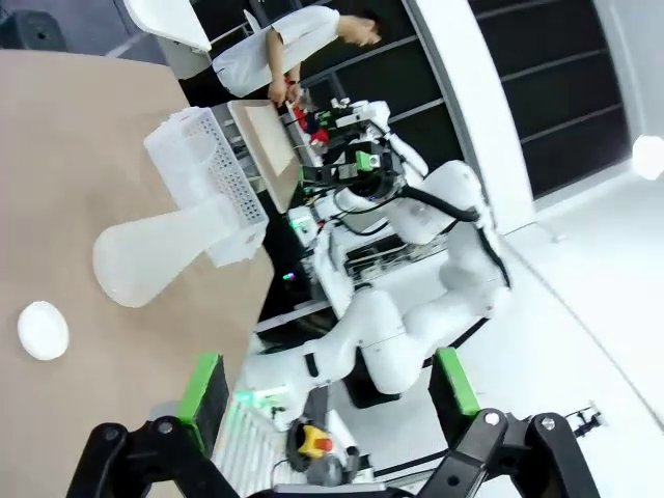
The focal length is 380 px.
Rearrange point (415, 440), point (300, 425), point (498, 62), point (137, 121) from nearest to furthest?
point (137, 121) < point (300, 425) < point (415, 440) < point (498, 62)

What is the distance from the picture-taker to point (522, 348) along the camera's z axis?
9.401ft

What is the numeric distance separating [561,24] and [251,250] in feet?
16.623

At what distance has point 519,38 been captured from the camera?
11.655ft

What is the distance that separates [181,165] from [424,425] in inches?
107.35

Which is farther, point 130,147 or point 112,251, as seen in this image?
point 130,147

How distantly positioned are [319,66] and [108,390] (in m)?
4.224

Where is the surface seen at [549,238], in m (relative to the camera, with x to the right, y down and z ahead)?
(2.597, -0.204, 3.953)

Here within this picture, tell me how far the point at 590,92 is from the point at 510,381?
13.128ft

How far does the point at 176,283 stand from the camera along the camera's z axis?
525 mm

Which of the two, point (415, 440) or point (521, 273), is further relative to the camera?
point (521, 273)

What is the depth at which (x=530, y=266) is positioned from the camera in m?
3.706

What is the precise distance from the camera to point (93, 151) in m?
0.425

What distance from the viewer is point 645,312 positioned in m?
2.424

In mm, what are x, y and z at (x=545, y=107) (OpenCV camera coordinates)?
(2696, -1863, 3941)

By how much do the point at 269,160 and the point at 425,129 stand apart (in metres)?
2.897

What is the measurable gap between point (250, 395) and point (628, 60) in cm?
594.5

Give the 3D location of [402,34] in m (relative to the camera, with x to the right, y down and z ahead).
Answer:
(0.798, -2.482, 3.676)

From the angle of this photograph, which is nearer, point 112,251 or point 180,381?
point 112,251

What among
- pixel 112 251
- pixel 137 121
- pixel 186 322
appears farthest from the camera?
pixel 137 121

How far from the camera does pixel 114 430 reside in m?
0.087

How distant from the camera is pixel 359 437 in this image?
9.255 feet

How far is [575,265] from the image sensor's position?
11.043ft
